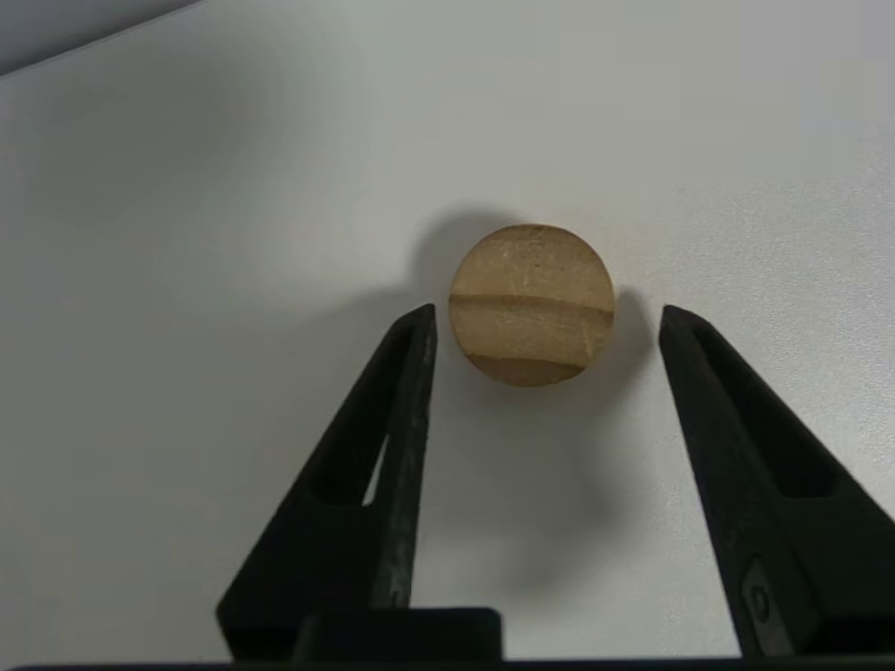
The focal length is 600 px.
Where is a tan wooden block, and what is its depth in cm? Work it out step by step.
Pixel: (531, 302)
Endpoints: (448, 305), (616, 305)
Apparent size = 616 - 448 = 168 px
Real size ≈ 3.3 cm
Depth = focal length × real size / apparent size = 600 × 3.3 / 168 = 11.8 cm
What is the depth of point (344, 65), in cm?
14.5
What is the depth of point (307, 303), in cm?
14.7
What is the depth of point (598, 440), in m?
0.145
